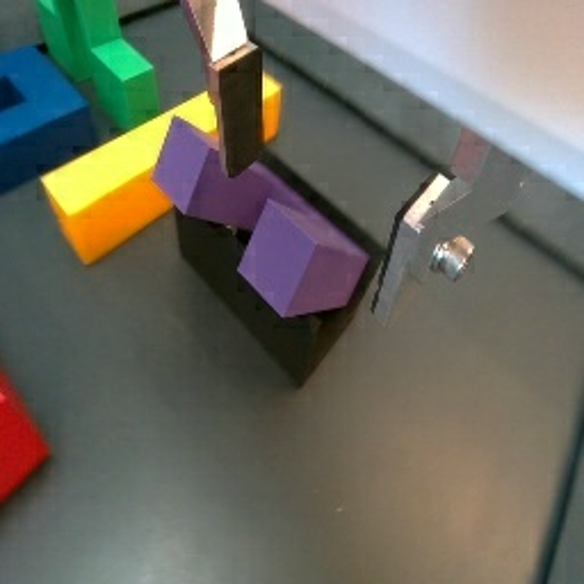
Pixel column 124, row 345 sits 22.8cm from the camera.
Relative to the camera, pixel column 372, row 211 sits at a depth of 31.9cm.
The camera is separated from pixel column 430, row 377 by 24.3cm.
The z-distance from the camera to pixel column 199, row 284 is 25.8cm.
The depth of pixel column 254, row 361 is 23.4cm.
